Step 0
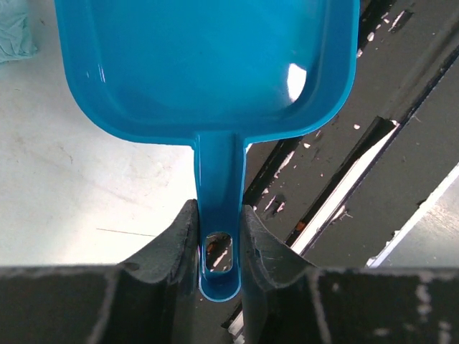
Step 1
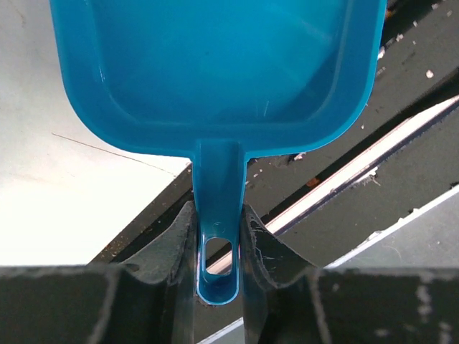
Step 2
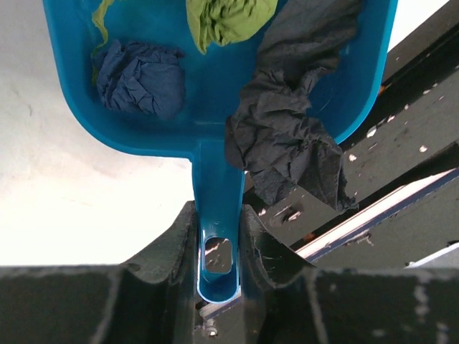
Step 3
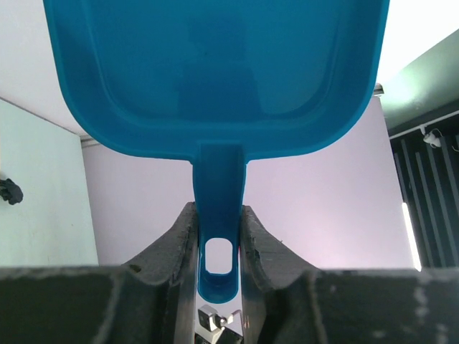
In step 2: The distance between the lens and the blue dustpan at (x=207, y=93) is 133 mm.
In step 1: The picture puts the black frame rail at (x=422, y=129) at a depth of 189 mm.
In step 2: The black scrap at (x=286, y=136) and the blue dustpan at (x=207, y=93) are 44 mm apart.
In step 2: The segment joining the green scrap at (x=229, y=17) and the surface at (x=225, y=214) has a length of 73 mm.
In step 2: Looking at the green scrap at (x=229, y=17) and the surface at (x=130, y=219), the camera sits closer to the green scrap at (x=229, y=17).
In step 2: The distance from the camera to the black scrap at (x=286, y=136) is 107 mm.
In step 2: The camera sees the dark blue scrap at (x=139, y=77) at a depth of 116 mm.
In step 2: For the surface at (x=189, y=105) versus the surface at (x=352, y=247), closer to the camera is the surface at (x=189, y=105).
